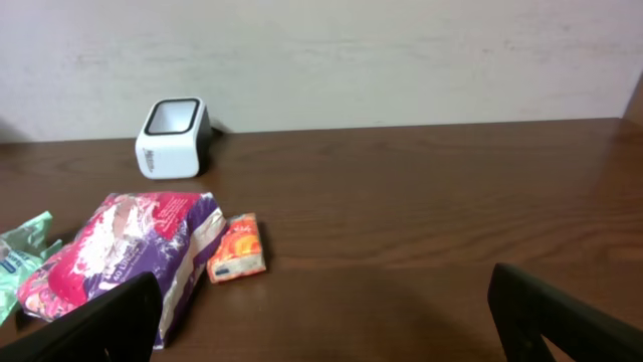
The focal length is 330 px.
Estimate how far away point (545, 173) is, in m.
0.45
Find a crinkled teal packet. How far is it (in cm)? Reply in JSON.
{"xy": [25, 251], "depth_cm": 28.9}
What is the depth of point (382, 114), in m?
0.59
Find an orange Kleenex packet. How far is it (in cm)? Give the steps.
Position in the image: (235, 261)
Edges: (228, 229), (238, 277)
Size in the image = √((238 − 228)² + (277 − 229)²) = 49 px
True size ≈ 4.6 cm
Depth = focal length × true size ÷ size in the image = 330 × 4.6 ÷ 49 = 31.0 cm
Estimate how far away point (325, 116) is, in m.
0.60
